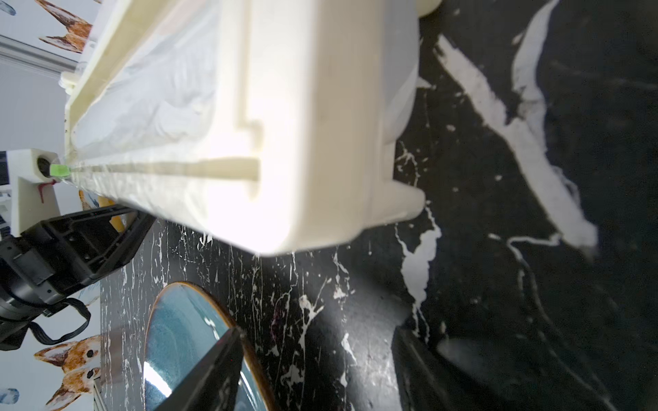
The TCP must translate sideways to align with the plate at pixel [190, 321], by 95 mm left.
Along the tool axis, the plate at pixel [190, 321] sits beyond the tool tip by 53 mm.
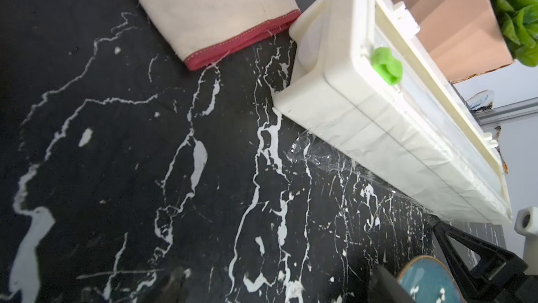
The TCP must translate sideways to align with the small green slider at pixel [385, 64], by 60 mm right.
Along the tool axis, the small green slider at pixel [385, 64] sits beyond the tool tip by 79 mm.
